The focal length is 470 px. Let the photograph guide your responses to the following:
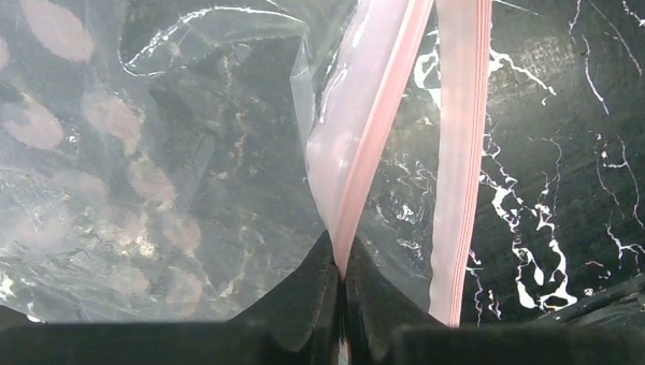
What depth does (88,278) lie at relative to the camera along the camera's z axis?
32.4cm

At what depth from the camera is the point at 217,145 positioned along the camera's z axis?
11.61 inches

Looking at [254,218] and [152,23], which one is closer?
[152,23]

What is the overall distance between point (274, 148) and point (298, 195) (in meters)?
0.035

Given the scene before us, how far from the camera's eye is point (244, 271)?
1.065 ft

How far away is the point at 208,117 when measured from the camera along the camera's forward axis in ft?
0.948

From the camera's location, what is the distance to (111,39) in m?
0.274

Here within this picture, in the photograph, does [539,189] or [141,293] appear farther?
[141,293]

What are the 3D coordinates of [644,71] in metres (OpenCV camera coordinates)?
(0.202, -0.070, 0.278)

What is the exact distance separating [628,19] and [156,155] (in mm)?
300

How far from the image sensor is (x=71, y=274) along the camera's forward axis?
32.3 centimetres

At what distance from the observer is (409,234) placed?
0.315 metres

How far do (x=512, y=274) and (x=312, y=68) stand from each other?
0.661ft

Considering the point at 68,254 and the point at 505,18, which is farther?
the point at 68,254

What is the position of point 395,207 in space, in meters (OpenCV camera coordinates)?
(0.049, 0.017, 0.309)

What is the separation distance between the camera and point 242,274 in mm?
326

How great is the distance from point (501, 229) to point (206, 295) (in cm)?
21.1

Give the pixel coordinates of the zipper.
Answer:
[378,87]

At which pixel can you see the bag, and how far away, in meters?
(96, 131), 0.292 meters
